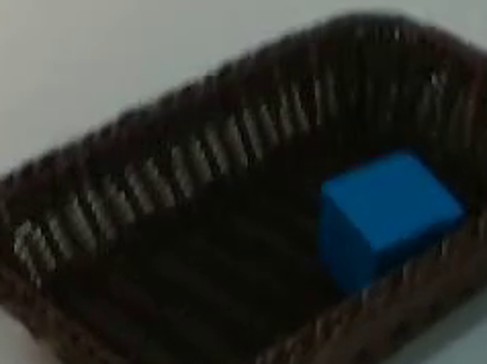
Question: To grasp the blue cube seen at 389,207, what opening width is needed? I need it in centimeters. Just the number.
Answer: 6.4

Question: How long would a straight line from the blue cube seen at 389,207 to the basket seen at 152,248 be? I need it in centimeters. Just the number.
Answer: 13.4

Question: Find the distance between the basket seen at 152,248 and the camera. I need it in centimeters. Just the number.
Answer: 62.9

